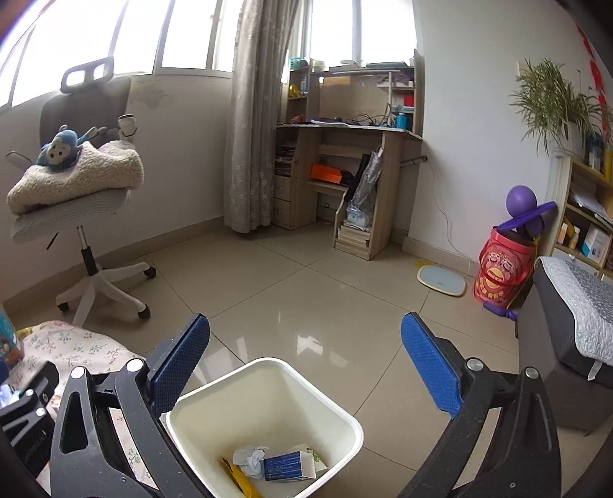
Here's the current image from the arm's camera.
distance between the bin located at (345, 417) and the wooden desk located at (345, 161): 153.4cm.
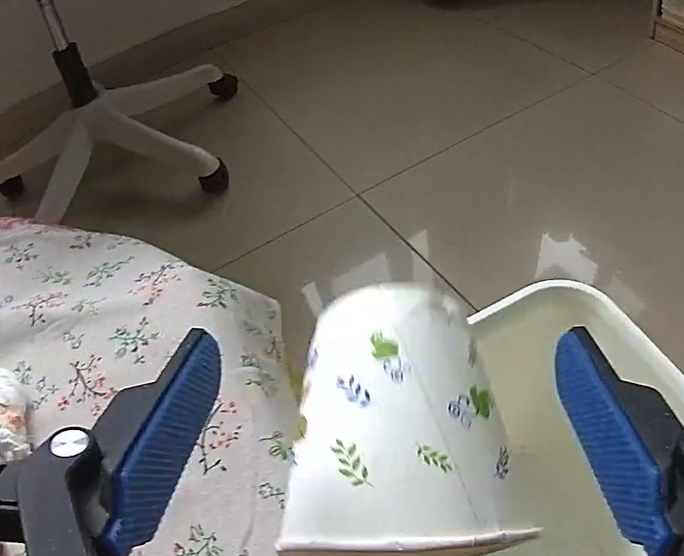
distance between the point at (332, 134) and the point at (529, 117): 36.8cm.
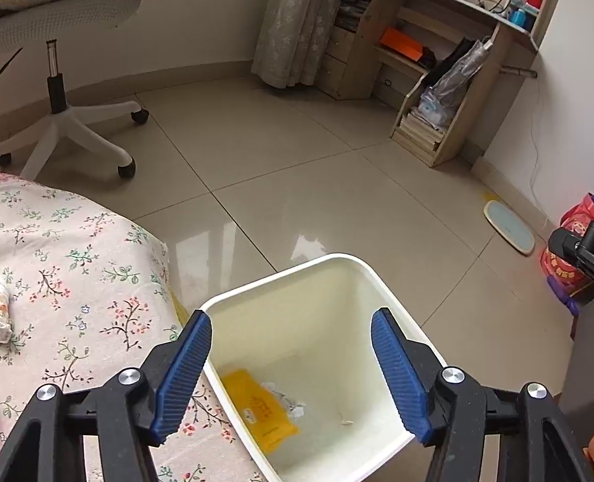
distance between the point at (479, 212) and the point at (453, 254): 36.0cm.
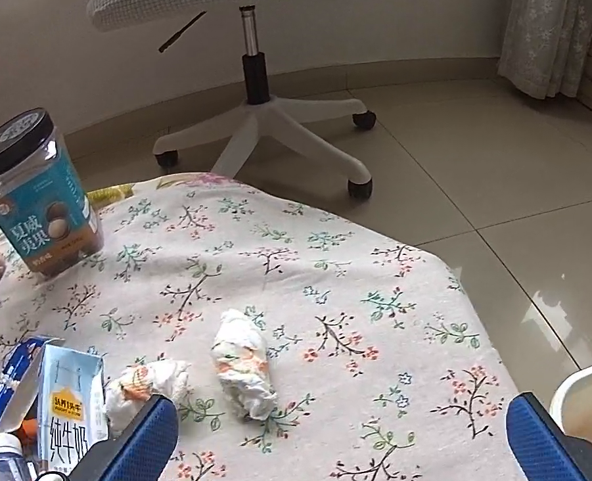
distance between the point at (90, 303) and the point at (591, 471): 39.5cm.
